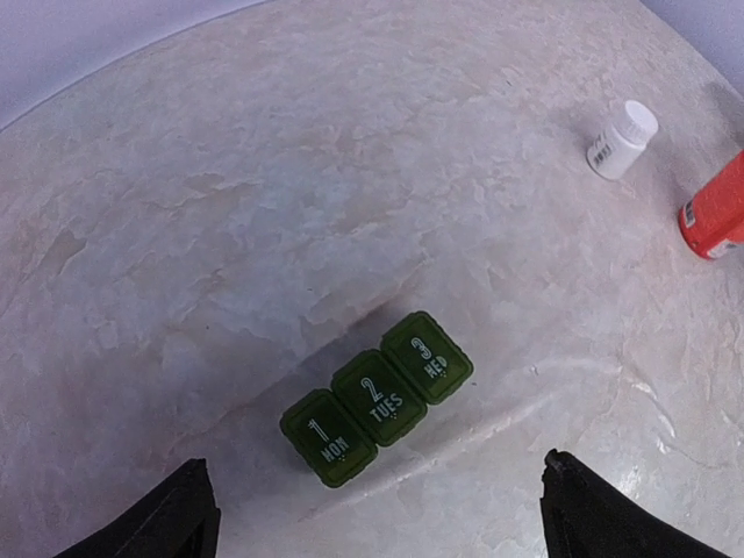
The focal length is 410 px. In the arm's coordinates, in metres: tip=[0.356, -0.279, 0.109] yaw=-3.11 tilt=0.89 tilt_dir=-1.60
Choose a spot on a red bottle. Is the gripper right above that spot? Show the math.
Red bottle: pixel (712, 220)
Spot straight below the gripper: (366, 472)
Offset right in the picture: about 0.249 m
Offset up in the picture: about 0.134 m
Picture right, in the arm's axes = (cos(yaw), sin(yaw)) = (cos(-3.11), sin(-3.11)) = (-1.000, -0.032)
Picture up, in the arm's axes = (-sin(yaw), cos(yaw)) = (0.032, -1.000)
Move = offset right * picture right + offset up * picture up = 0.249 * (-1.000, -0.032) + 0.134 * (0.032, -1.000) = (-0.245, -0.142) m
New position = tip + move = (0.356, -0.279) + (-0.245, -0.142) = (0.111, -0.421) m
Length of the move = sqrt((-0.245)^2 + (-0.142)^2) = 0.283 m
Lined up (within 0.02 m)? 0.283 >= 0.02, so no
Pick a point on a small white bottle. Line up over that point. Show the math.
Small white bottle: pixel (623, 138)
Spot straight below the gripper: (366, 472)
Offset right in the picture: about 0.177 m
Offset up in the picture: about 0.189 m
Picture right, in the arm's axes = (cos(yaw), sin(yaw)) = (cos(-3.11), sin(-3.11)) = (-1.000, -0.032)
Picture up, in the arm's axes = (-sin(yaw), cos(yaw)) = (0.032, -1.000)
Move = offset right * picture right + offset up * picture up = 0.177 * (-1.000, -0.032) + 0.189 * (0.032, -1.000) = (-0.171, -0.195) m
New position = tip + move = (0.356, -0.279) + (-0.171, -0.195) = (0.185, -0.474) m
Length of the move = sqrt((-0.171)^2 + (-0.195)^2) = 0.259 m
Lined up before moving (within 0.02 m)? 0.259 >= 0.02, so no
